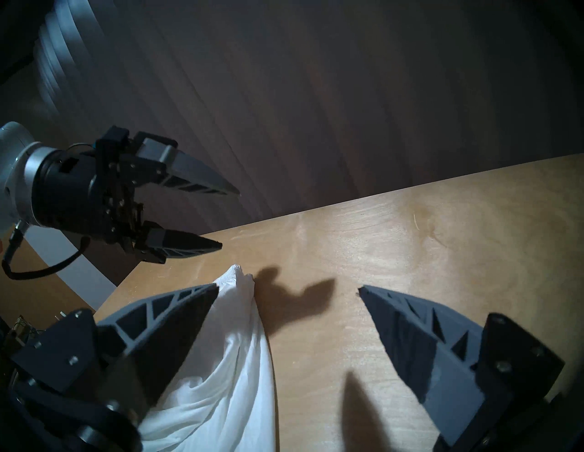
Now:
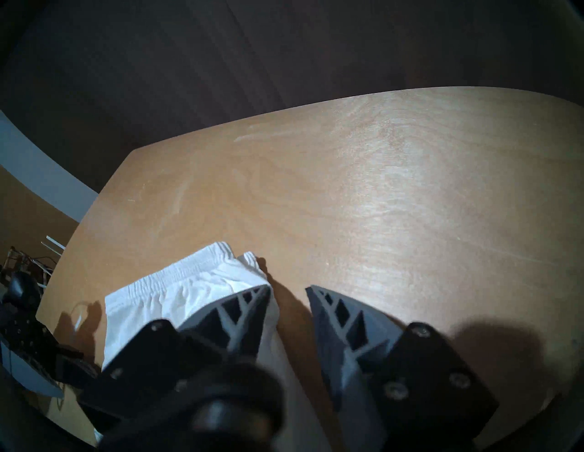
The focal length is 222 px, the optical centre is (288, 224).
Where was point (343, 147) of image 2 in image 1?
[281, 240]
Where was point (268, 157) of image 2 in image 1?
[248, 247]
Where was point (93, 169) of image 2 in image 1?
[106, 262]
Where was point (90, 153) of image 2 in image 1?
[106, 247]
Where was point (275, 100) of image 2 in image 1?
[267, 211]
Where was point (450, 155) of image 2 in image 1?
[318, 238]
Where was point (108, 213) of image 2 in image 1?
[140, 286]
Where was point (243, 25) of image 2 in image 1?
[242, 160]
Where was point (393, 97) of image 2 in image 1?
[306, 215]
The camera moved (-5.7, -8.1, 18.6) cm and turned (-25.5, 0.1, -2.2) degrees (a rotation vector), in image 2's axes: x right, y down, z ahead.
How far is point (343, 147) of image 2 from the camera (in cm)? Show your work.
Match in image 1: (281, 240)
Lens distortion: small
Without the rotation = (281, 240) rotated by (25.5, -0.1, 2.2) degrees = (281, 137)
Disparity in x = 281 - 343 = -62 px
Pixels from centre = 281 - 288 = -7 px
Depth = (focal length * move right - pixels from centre * move ahead) / disparity = (222 * (-5.7) - (-7) * 18.6) / (-62) = (-1265.4 - (-130.2)) / (-62) = -1135.2 / (-62) = 18.3 cm
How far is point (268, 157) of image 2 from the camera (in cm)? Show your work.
Match in image 1: (248, 247)
Lens distortion: small
Without the rotation = (248, 247) rotated by (25.5, -0.1, 2.2) degrees = (246, 143)
Disparity in x = 246 - 268 = -22 px
Pixels from centre = 246 - 288 = -42 px
Depth = (focal length * move right - pixels from centre * move ahead) / disparity = (222 * (-5.7) - (-42) * 18.6) / (-22) = (-1265.4 - (-781.2)) / (-22) = -484.2 / (-22) = 22.0 cm
